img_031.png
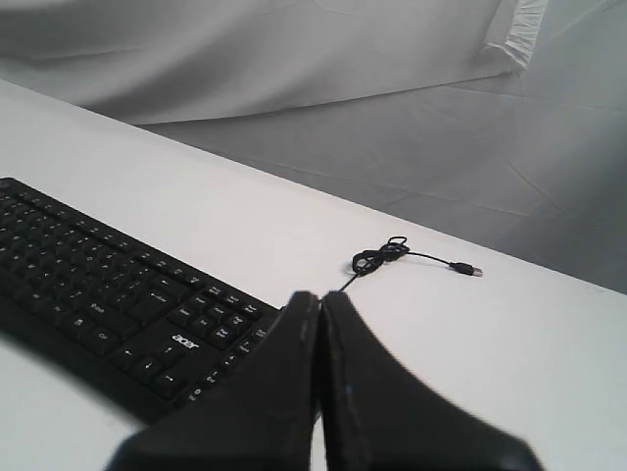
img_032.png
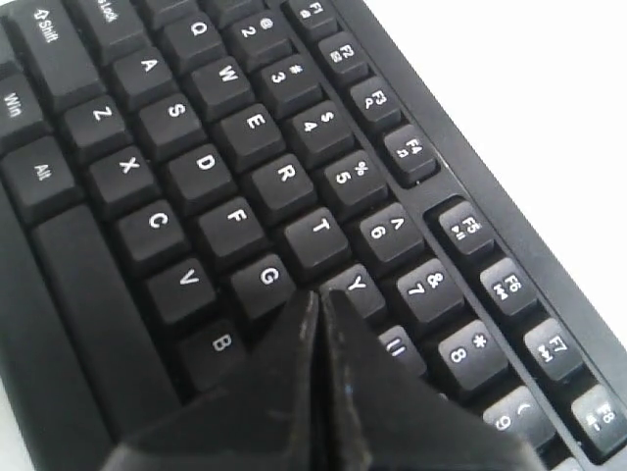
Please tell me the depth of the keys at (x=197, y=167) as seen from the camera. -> about 139 mm
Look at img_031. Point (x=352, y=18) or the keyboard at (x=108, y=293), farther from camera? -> point (x=352, y=18)
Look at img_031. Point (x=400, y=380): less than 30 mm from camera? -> no
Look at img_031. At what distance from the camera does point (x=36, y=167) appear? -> about 626 mm
